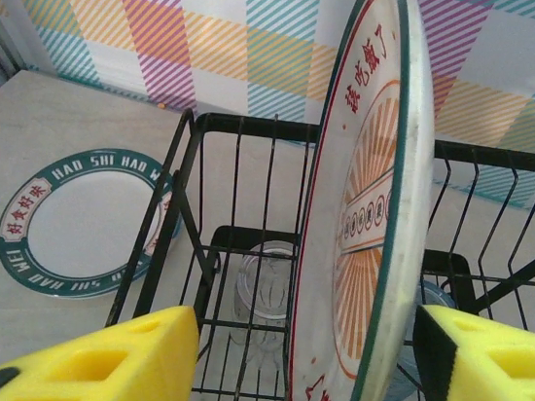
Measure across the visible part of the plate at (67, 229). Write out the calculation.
Physical span ≈ 19.0 cm
Edge pixels: (44, 293), (97, 149)
Apparent span = √((97 - 44)² + (293 - 149)²) = 153 px
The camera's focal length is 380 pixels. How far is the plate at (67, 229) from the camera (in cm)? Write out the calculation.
Depth = focal length × physical span / apparent span = 380 × 19.0 / 153 = 47.2 cm
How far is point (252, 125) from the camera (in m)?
0.27
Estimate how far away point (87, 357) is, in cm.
7.0
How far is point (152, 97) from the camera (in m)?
0.62
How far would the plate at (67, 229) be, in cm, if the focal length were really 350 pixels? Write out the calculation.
Depth = focal length × physical span / apparent span = 350 × 19.0 / 153 = 43.5 cm
